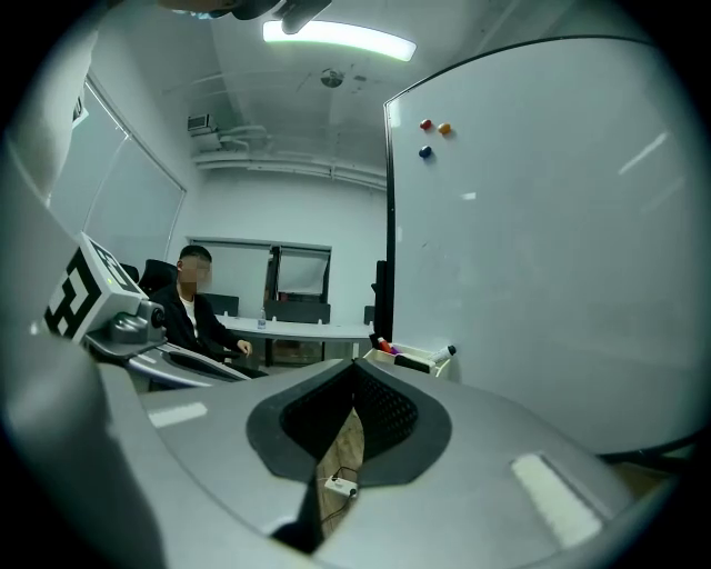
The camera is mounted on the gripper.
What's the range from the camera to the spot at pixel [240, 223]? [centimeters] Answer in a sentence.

The range from the camera to the spot at pixel [240, 223] is 191.8 cm.

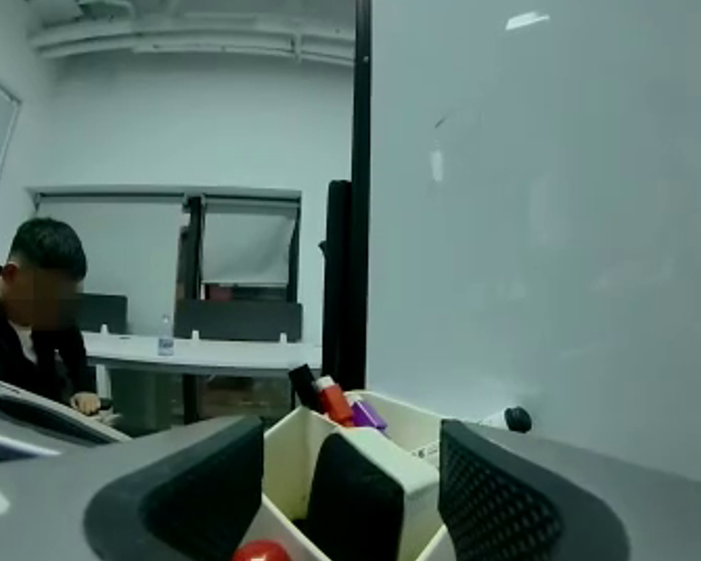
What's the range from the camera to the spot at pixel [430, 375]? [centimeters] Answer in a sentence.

The range from the camera to the spot at pixel [430, 375] is 18.7 cm.

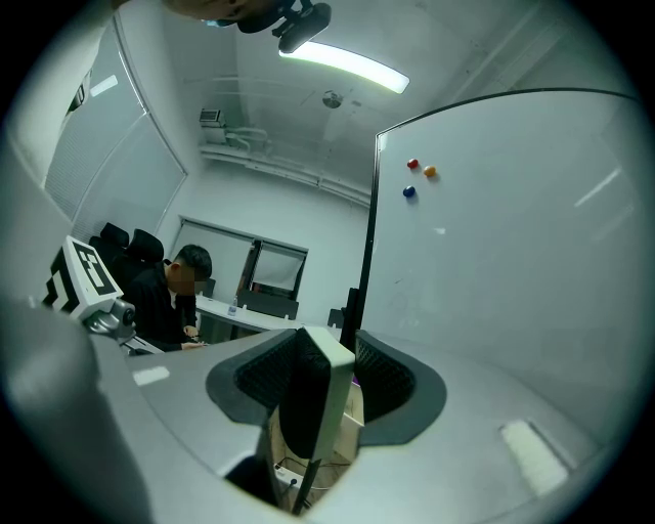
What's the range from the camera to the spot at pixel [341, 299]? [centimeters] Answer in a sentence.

The range from the camera to the spot at pixel [341, 299] is 221.3 cm.

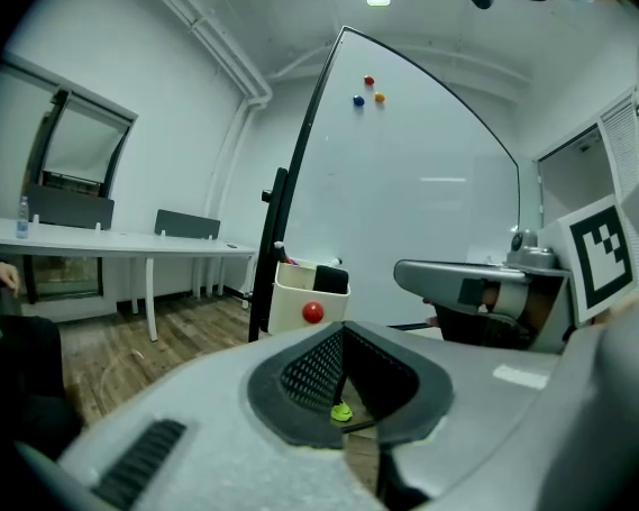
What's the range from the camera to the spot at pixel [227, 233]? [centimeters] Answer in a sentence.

The range from the camera to the spot at pixel [227, 233] is 214.6 cm.

